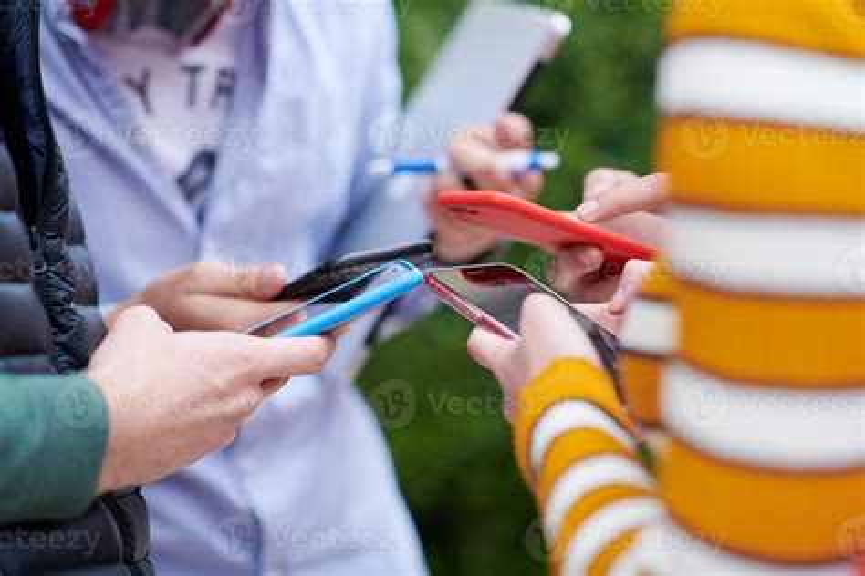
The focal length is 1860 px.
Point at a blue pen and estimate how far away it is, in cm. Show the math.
Location: (444, 163)
Endpoints: (369, 168), (561, 159)
Size in the image = √((561 - 369)² + (168 - 159)²) = 192 px
Physical size ≈ 16.2 cm
Depth = focal length × physical size / size in the image = 1860 × 16.2 / 192 = 156.9 cm
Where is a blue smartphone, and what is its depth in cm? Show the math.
Location: (343, 303)
Endpoints: (249, 334), (422, 272)
Size in the image = √((422 - 249)² + (334 - 272)²) = 184 px
Physical size ≈ 10.8 cm
Depth = focal length × physical size / size in the image = 1860 × 10.8 / 184 = 109.2 cm
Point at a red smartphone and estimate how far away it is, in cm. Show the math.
Location: (539, 225)
Endpoints: (438, 197), (652, 256)
Size in the image = √((652 - 438)² + (256 - 197)²) = 222 px
Physical size ≈ 13.6 cm
Depth = focal length × physical size / size in the image = 1860 × 13.6 / 222 = 113.9 cm
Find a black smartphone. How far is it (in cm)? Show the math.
Location: (506, 301)
Endpoints: (427, 270), (617, 347)
Size in the image = √((617 - 427)² + (347 - 270)²) = 205 px
Physical size ≈ 11.9 cm
Depth = focal length × physical size / size in the image = 1860 × 11.9 / 205 = 108.0 cm
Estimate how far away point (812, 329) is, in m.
0.844
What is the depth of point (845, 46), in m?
0.841
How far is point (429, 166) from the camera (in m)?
1.551
